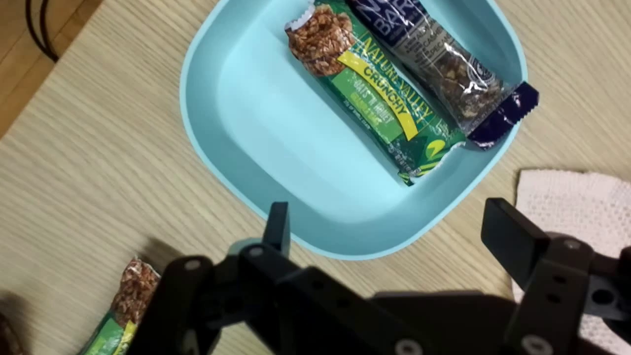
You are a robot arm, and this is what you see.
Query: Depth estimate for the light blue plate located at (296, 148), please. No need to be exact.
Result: around 247 millimeters
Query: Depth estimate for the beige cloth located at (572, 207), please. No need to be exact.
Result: around 271 millimeters
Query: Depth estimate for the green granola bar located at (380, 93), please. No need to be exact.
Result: around 212 millimeters
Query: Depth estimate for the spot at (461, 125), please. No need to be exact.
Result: around 235 millimeters
